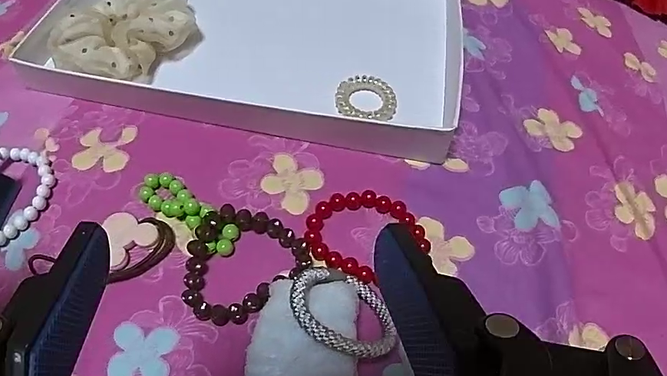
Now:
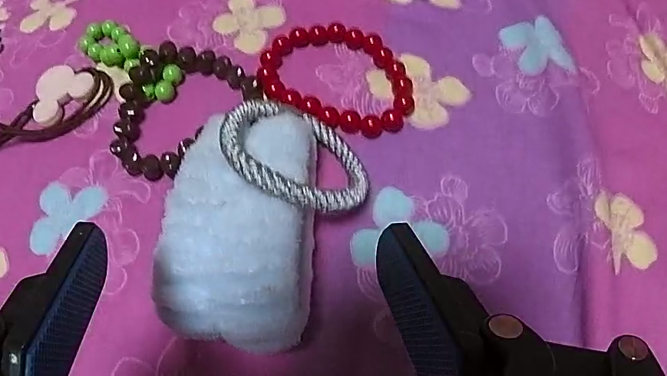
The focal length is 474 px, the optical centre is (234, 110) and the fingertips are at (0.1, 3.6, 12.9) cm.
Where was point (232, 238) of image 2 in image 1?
out of view
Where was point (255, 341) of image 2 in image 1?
out of view
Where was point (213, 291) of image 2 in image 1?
out of view
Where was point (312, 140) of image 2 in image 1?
[357, 300]
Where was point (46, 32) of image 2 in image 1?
[100, 173]
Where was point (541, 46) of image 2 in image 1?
[533, 209]
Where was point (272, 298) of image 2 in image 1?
out of view
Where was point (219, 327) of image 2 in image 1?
out of view
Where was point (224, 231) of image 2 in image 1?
out of view
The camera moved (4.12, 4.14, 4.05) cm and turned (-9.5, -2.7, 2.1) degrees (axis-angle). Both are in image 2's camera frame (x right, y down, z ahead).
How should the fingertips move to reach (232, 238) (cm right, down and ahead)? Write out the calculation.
Match in image 1: out of view, so can't triangulate
Depth: about 14.0 cm
Right of the camera = (x - centre x) * depth / focal length = (232 - 234) * 14.0 / 474 = -0.1 cm
Down from the camera = (y - centre y) * depth / focal length = (238 - 110) * 14.0 / 474 = 3.8 cm
From the fingertips = (right, down, depth) - fingertips = (-0.1, 3.8, 14.0) - (0.1, 3.6, 12.9) = (-0.2, 0.2, 1.1) cm
Between the fingers? maybe
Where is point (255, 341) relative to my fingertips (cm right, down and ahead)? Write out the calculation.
Match in image 1: out of view, so can't triangulate
Depth: about 13.1 cm
Right of the camera: about 0.6 cm
Down from the camera: about 6.9 cm
From the fingertips = (right, down, depth) - fingertips = (0.6, 6.9, 13.1) - (0.1, 3.6, 12.9) = (0.5, 3.3, 0.2) cm
Between the fingers? no
